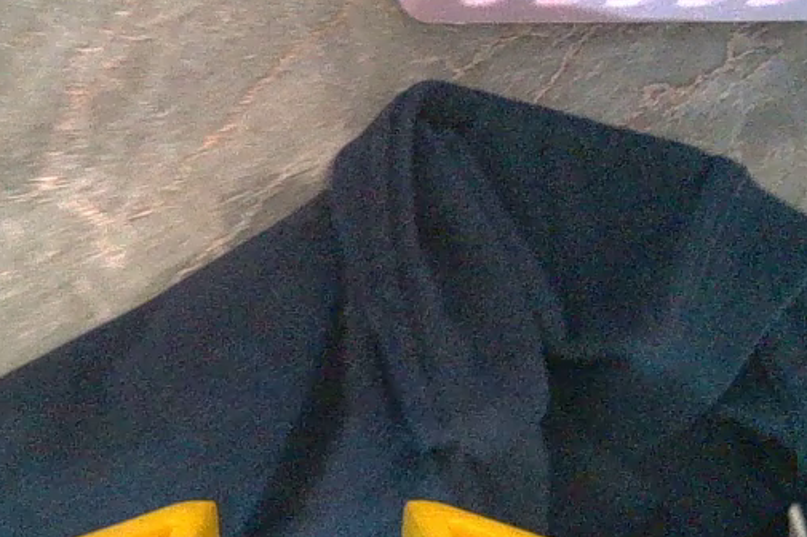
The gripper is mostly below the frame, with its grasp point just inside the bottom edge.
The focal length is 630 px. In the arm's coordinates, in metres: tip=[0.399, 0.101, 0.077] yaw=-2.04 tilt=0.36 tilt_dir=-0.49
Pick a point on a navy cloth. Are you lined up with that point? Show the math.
Navy cloth: at (630, 298)
Spot straight below the gripper: (312, 436)
Error right in the image ~ 0.069 m
Error up in the image ~ 0.030 m
Image right, in the arm's axes = (cos(yaw), sin(yaw)) = (cos(-2.04), sin(-2.04)) = (-0.452, -0.892)
Image up, in the arm's axes = (-sin(yaw), cos(yaw)) = (0.892, -0.452)
Move = error right * image right + error up * image up = 0.069 * (-0.452, -0.892) + 0.030 * (0.892, -0.452) = (-0.004, -0.075) m
Goal = tip + move = (0.399, 0.101) + (-0.004, -0.075) = (0.395, 0.026) m
Length of the move = sqrt((-0.004)**2 + (-0.075)**2) = 0.075 m
Lined up (within 0.02 m)? 0.075 >= 0.02, so no
